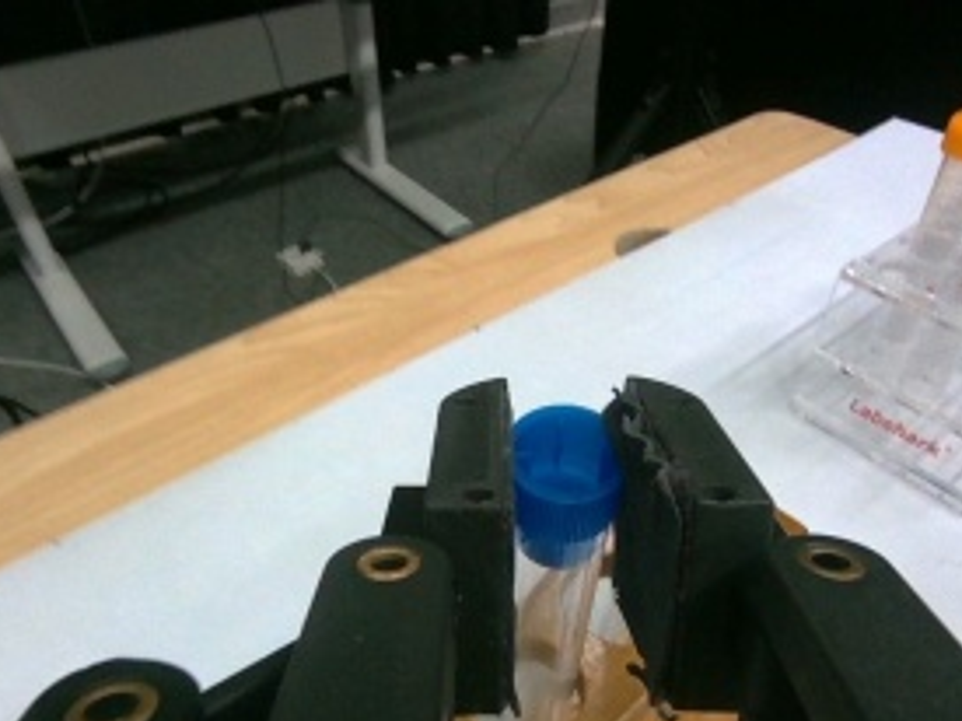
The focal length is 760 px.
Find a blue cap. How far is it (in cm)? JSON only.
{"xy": [568, 477], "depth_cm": 9.7}
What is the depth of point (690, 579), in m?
0.08
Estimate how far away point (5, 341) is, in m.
1.37
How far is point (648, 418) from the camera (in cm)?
9.3
